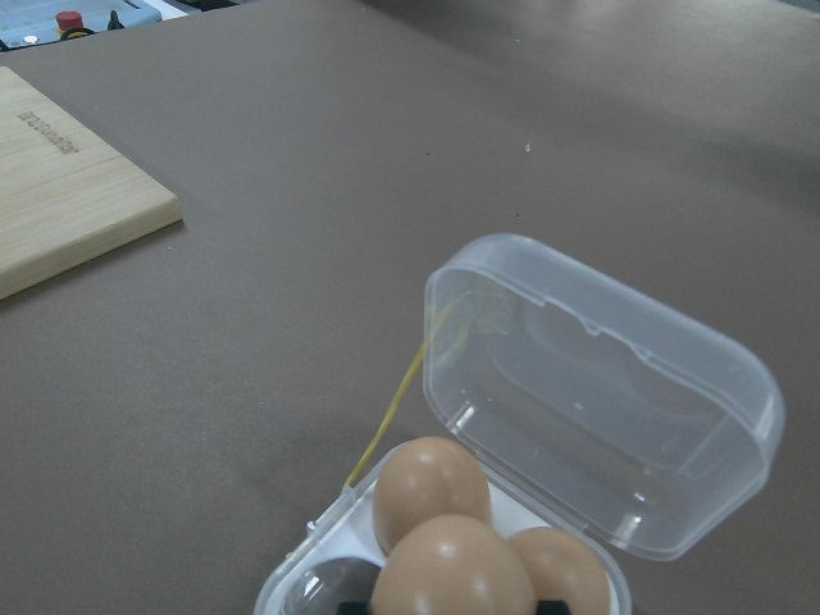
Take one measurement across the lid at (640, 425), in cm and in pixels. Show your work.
Actual size ~ 10.3 cm
Opposite edges: (425, 318), (761, 486)
Apparent size = sqrt((761 - 425)**2 + (486 - 318)**2) = 376 px
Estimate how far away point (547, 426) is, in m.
0.227
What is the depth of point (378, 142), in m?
0.473
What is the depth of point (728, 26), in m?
0.785
